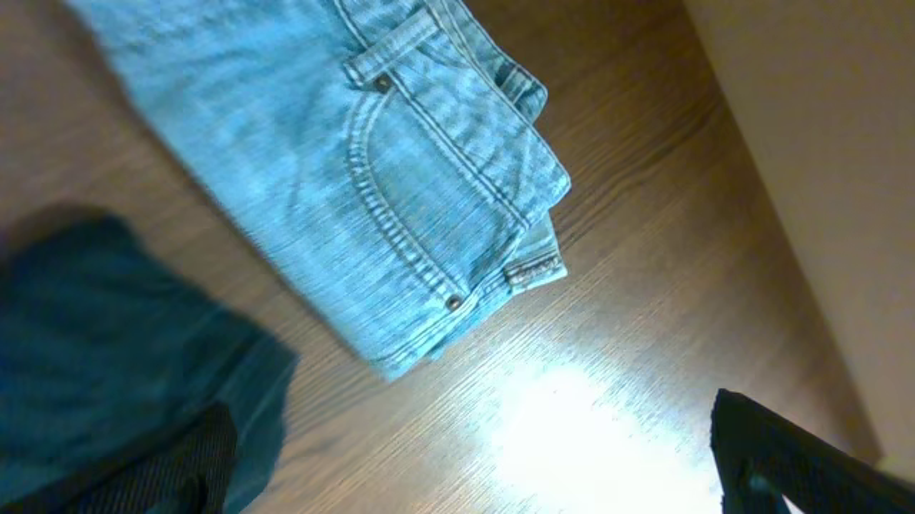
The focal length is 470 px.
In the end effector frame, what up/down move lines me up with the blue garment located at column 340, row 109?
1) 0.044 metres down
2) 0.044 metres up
2)
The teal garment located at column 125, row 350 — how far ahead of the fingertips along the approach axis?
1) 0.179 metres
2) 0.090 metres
2)
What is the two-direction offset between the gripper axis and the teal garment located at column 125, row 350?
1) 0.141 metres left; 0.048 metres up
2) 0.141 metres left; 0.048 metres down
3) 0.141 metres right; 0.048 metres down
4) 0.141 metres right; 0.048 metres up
2)
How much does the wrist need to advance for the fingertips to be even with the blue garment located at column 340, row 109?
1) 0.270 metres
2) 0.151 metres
2)
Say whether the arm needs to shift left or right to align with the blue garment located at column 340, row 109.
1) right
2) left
2)
